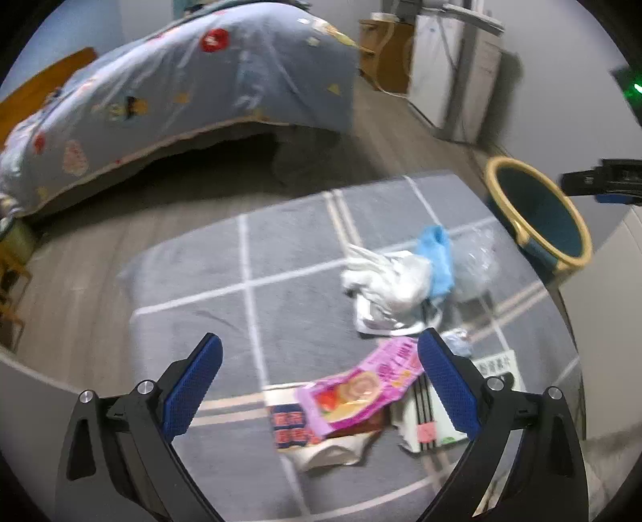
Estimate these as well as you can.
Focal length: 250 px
Please estimate how far the glossy pink snack wrapper seen at (363, 392) lies from the red-and-blue printed packet seen at (290, 427). Roughly is fine.
6 centimeters

Which one is closer to the lens, the glossy pink snack wrapper seen at (363, 392) or the crumpled white plastic bag seen at (385, 277), in this image?
the glossy pink snack wrapper

Can you tell me which is farther away, the red-and-blue printed packet seen at (290, 427) or the soft blue glove-like scrap seen at (437, 257)?
the soft blue glove-like scrap

Say the depth of the blue patterned quilt seen at (181, 92). Roughly is fine.
45 centimeters

What's the additional depth of the point at (338, 323) compared with the point at (368, 472)? Roughly is fine.
8 centimeters

Please identify which of the point at (184, 414) and the point at (304, 139) is nearest the camera.
the point at (184, 414)

i need the depth for the point at (238, 111)
Roughly is fine.
51 centimeters

the depth at the point at (245, 180)? Roughly is fine.
72 centimeters

